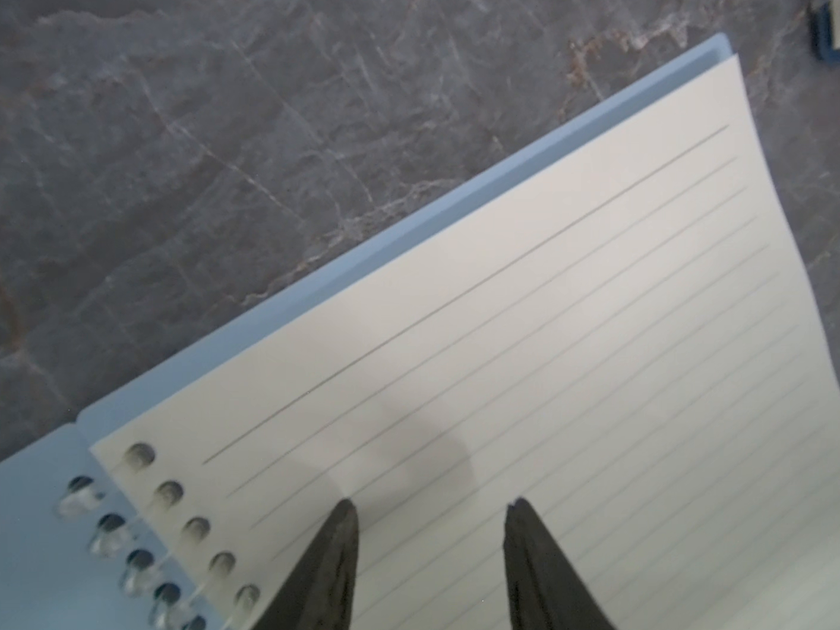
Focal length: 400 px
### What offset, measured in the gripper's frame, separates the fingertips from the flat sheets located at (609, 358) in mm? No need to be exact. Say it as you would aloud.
right forty-nine millimetres, up twenty millimetres and forward thirty millimetres

